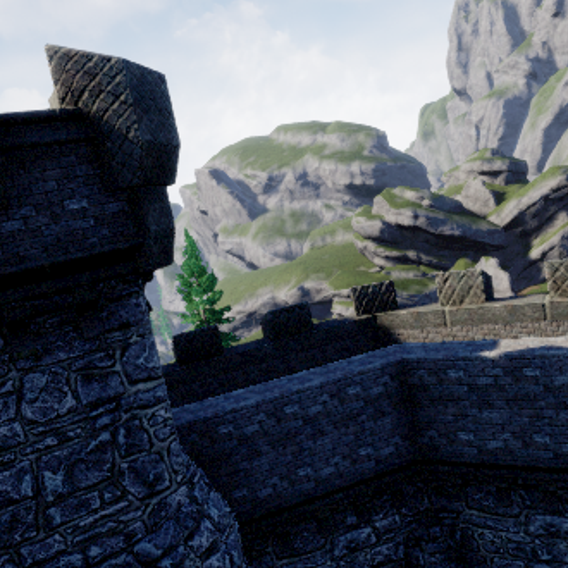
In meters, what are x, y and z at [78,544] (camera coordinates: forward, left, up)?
(8.74, 3.24, -4.10)

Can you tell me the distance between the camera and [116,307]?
29.3ft

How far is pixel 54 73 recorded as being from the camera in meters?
8.09

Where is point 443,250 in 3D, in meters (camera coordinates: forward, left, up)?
(70.56, -20.37, 4.33)

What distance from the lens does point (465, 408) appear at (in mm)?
12539

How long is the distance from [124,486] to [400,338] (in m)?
10.3

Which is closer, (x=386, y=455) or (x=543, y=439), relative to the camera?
(x=543, y=439)

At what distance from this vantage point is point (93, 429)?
8.80 meters

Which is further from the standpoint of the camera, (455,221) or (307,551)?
(455,221)

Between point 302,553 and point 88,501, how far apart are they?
641 centimetres

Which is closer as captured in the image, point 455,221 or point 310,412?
point 310,412

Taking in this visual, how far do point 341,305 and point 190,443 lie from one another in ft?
185

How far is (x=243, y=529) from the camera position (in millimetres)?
12385

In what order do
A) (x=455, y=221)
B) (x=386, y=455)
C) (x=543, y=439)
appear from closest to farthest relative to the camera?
(x=543, y=439) < (x=386, y=455) < (x=455, y=221)

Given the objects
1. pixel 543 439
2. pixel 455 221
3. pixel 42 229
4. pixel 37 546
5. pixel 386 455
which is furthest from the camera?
pixel 455 221

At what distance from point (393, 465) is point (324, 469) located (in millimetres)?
1727

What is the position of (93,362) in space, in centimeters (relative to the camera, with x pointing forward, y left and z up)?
(876, 302, -124)

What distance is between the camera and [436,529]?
45.6 feet

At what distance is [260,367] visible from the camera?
645 inches

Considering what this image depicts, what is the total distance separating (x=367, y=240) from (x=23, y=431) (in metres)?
67.0

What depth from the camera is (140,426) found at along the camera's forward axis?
9187 mm

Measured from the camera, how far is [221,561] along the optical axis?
975 centimetres

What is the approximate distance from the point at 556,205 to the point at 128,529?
68.6 metres
